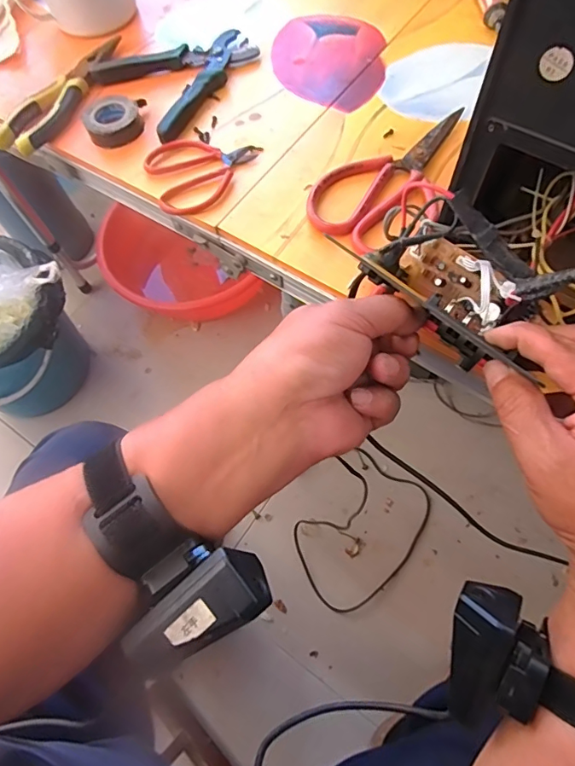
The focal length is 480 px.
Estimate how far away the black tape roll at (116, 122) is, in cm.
47.6
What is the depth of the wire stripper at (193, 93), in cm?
49.8
